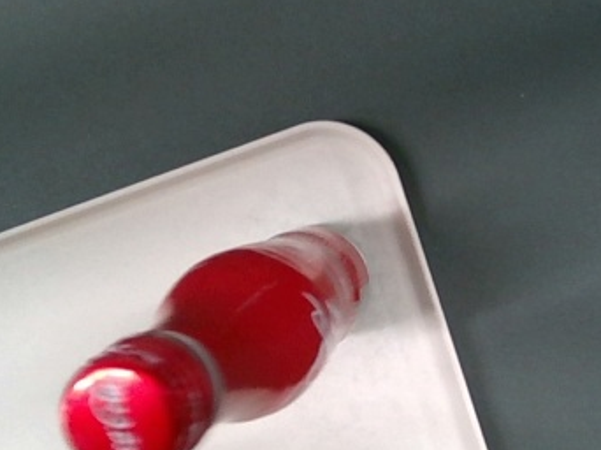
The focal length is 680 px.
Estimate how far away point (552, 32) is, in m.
0.288
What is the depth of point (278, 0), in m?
0.297
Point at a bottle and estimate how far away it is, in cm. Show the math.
Position in the image: (250, 322)
Edge pixels: (167, 297), (271, 412)
Size in pixels = √((271 − 167)² + (412 − 297)²) = 155 px
Physical size ≈ 4.0 cm
Depth = focal length × physical size / size in pixels = 680 × 4.0 / 155 = 17.5 cm
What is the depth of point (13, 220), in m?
0.322
